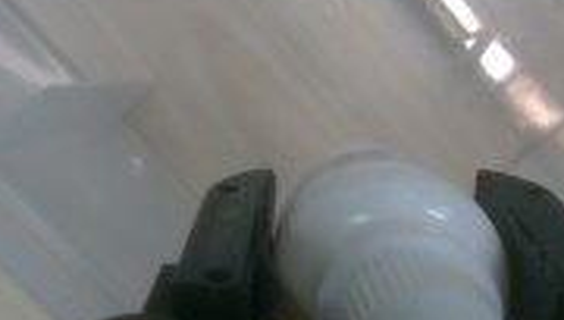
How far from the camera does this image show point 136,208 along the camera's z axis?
8.48 inches

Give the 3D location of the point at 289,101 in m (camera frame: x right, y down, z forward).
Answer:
(0.003, -0.018, 0.210)

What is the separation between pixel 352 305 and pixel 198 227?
2.6 cm

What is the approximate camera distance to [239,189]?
0.109m

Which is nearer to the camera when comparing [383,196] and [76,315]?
[383,196]

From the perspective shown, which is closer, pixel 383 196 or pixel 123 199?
pixel 383 196

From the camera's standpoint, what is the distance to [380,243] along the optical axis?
77mm

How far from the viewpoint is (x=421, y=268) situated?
0.241 ft

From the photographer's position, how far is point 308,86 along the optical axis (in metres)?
0.209

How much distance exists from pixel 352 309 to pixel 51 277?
6.64 inches

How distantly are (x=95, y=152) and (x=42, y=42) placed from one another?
36 mm

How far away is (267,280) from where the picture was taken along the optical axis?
8.7 cm

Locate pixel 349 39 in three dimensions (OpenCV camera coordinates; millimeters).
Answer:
(21, -36, 206)

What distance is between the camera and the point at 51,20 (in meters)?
0.207

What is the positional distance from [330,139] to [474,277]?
13.8 cm

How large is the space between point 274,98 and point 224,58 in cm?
1.9

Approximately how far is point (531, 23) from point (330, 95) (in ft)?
0.212

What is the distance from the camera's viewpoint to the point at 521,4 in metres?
0.204

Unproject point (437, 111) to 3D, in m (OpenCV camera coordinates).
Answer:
(0.048, -0.015, 0.209)

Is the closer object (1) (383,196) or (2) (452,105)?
(1) (383,196)

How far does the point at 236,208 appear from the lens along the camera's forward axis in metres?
0.096
